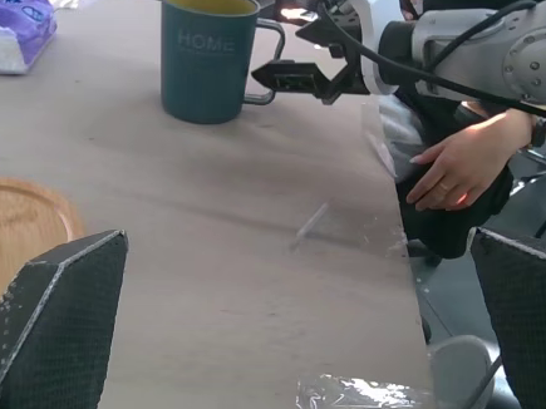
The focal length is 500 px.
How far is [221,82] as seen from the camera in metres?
0.40

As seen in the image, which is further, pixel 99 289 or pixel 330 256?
pixel 330 256

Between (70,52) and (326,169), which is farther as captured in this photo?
(70,52)

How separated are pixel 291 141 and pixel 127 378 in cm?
26.0

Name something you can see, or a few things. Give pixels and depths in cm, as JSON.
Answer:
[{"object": "mug", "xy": [210, 53], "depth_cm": 38.1}]

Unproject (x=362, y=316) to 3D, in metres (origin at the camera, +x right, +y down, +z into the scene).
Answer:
(0.050, 0.063, 0.280)

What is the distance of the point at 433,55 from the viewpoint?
0.34 metres

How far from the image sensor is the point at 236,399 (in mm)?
224

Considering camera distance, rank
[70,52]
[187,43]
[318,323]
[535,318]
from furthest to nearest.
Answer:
[70,52]
[187,43]
[318,323]
[535,318]

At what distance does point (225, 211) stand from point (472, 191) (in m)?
0.52

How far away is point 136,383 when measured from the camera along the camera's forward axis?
0.22 metres

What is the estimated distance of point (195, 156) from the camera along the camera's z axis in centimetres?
38.6

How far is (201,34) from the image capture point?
369 mm

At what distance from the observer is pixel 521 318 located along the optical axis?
8.4 centimetres

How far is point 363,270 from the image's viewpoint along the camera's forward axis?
31.2cm

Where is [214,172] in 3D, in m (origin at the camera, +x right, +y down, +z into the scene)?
(-0.044, -0.024, 0.370)

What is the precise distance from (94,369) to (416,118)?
0.85 metres

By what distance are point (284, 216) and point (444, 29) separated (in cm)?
16.3
